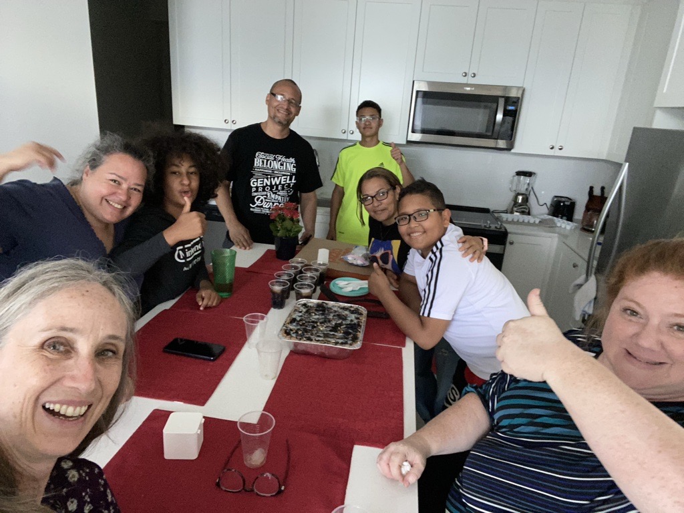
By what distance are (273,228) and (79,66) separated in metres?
2.23

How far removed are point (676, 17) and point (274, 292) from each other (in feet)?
9.86

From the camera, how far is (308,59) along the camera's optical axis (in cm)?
353

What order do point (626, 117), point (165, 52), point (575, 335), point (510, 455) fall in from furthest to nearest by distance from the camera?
point (165, 52), point (626, 117), point (575, 335), point (510, 455)

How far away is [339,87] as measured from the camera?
357 centimetres

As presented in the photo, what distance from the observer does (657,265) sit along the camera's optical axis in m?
0.92

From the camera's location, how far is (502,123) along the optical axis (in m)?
3.40

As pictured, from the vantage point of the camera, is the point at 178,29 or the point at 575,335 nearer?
the point at 575,335

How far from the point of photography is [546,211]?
12.8ft

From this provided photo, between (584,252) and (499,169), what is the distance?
4.08ft

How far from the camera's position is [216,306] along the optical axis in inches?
67.6

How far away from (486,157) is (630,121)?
1.14 meters

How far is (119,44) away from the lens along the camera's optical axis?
11.5ft

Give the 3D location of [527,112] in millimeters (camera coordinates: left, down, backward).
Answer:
(-1533, -1191, -3432)

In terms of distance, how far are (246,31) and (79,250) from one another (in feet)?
9.25

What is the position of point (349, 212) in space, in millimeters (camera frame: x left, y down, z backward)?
(-61, -348, -3299)

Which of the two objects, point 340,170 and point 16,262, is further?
point 340,170

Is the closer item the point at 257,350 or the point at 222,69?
the point at 257,350

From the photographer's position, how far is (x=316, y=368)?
133 centimetres

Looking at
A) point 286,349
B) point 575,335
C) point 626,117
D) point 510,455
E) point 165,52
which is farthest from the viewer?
point 165,52

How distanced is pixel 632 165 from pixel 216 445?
2.63 metres

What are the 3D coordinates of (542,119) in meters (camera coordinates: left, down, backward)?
(-1.66, -1.14, -3.43)

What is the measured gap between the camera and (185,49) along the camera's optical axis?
3.62 meters
